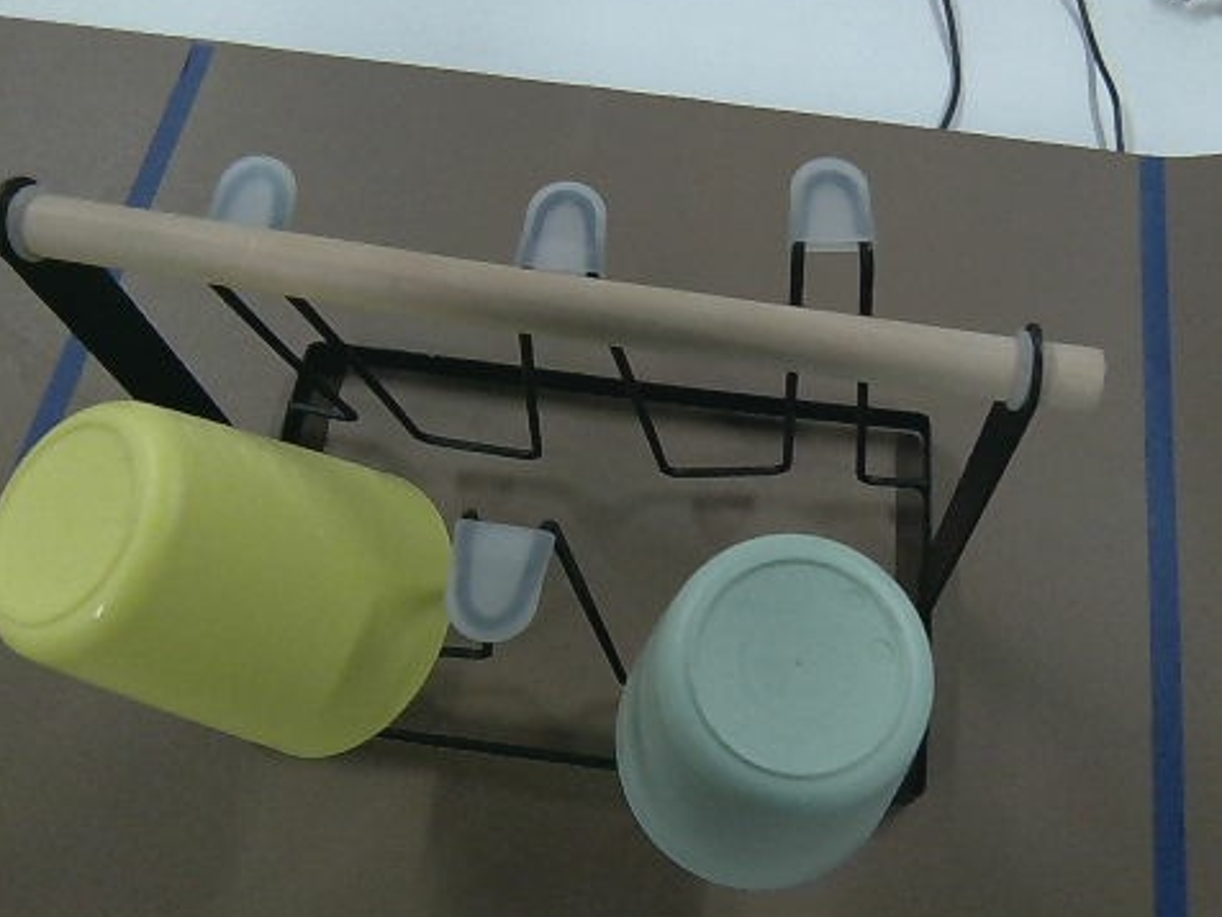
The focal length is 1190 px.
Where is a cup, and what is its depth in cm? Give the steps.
Location: (776, 699)
Endpoints: (644, 647), (902, 776)
Size in the image = √((902 − 644)² + (776 − 647)²) = 288 px
Actual size ≈ 6.1 cm
Distance = focal length × actual size ÷ size in the image = 1190 × 6.1 ÷ 288 = 25.2 cm
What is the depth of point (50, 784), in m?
0.380
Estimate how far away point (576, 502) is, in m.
0.424
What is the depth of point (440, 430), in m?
0.436
